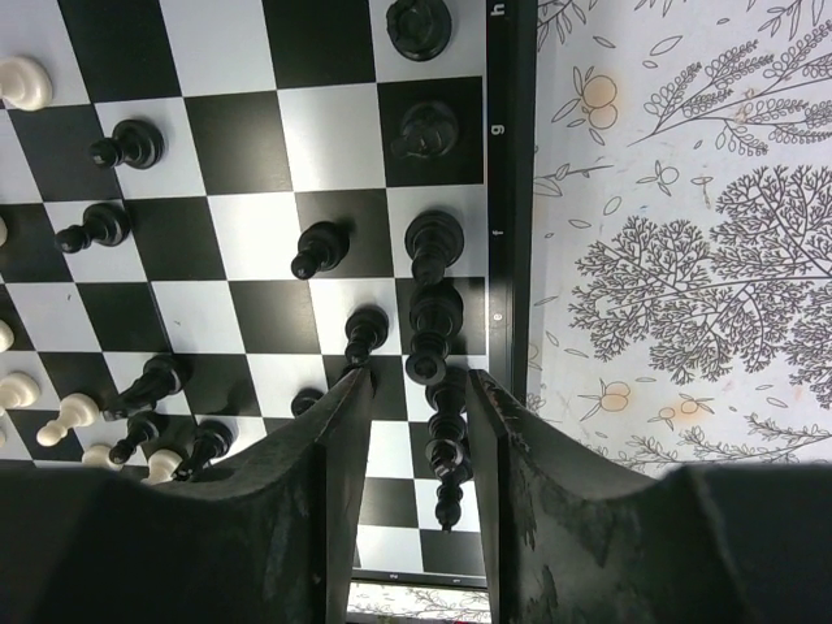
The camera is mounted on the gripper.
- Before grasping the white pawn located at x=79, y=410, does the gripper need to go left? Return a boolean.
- true
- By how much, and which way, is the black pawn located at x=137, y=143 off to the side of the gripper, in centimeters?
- left 8.9 cm
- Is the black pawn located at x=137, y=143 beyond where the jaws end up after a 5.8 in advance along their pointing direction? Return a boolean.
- false
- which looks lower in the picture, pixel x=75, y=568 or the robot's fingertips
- pixel x=75, y=568
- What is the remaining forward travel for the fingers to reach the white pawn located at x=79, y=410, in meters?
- 0.030 m
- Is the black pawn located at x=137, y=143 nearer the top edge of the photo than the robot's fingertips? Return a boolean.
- true
